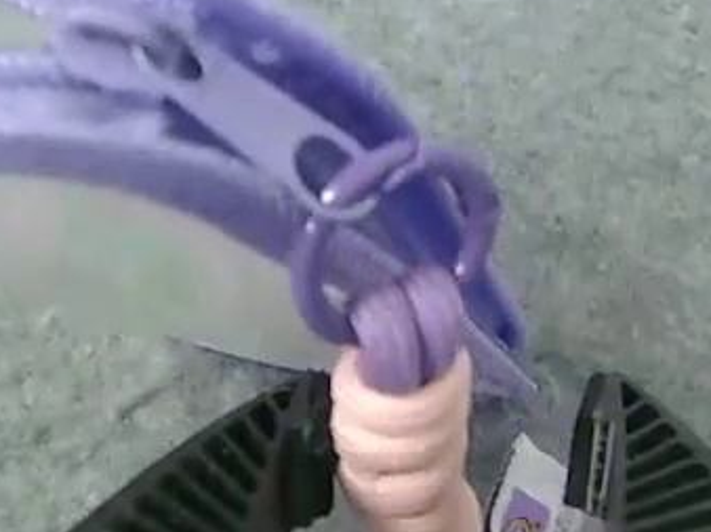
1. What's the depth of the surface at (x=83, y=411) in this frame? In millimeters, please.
About 288 mm
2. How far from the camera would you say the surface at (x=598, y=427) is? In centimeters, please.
About 11.8 cm
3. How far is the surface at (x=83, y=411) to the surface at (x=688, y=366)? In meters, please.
About 0.175 m
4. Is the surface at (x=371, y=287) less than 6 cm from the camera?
No
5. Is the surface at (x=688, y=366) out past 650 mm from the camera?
No
